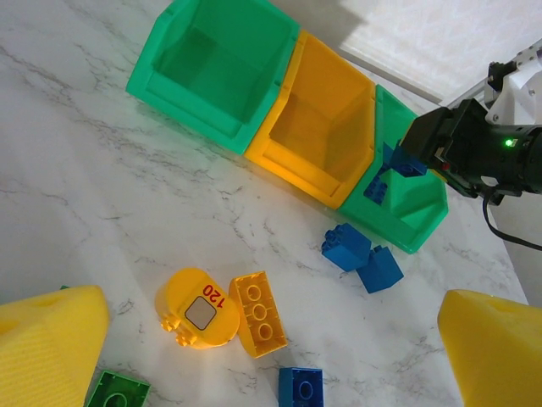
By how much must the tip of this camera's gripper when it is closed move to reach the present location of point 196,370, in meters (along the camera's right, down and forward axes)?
(-0.057, 0.098, 0.154)

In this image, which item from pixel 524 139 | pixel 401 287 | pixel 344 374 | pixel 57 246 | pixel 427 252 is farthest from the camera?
pixel 427 252

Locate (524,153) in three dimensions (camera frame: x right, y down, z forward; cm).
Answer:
(20.2, -3.8, 25.9)

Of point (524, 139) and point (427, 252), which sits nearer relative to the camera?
point (524, 139)

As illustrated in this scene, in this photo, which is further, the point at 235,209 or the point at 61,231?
the point at 235,209

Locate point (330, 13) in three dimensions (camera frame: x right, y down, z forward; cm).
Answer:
(9.9, -30.8, 53.8)

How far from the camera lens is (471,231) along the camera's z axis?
559 mm

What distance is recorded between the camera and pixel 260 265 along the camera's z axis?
31.8 centimetres

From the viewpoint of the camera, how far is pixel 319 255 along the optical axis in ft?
1.184

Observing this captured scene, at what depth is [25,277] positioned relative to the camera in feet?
0.720

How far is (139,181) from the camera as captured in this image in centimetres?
29.0

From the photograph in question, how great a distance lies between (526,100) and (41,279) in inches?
17.10

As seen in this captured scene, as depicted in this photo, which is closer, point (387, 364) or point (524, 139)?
point (524, 139)

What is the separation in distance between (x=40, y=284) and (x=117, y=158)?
0.117 meters

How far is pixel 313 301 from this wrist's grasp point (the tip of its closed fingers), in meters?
0.250

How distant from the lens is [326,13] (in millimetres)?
539

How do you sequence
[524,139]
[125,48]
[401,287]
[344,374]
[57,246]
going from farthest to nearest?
[401,287], [125,48], [344,374], [524,139], [57,246]

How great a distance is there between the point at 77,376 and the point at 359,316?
12.46 inches

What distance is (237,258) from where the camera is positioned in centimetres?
30.8

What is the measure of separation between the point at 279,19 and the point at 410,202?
27.9cm

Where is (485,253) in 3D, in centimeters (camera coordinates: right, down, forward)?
(36.3, 8.7, 55.3)

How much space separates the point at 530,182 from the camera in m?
0.259

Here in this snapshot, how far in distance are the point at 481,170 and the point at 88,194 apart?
33.6cm

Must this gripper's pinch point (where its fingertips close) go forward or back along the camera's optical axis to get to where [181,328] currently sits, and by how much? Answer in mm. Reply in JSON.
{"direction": "forward", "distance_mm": 143}

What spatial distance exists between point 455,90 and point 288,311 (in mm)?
681

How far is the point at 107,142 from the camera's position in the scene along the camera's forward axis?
11.42 inches

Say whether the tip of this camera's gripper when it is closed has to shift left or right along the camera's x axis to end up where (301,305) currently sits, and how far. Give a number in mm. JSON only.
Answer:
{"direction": "right", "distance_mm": 29}
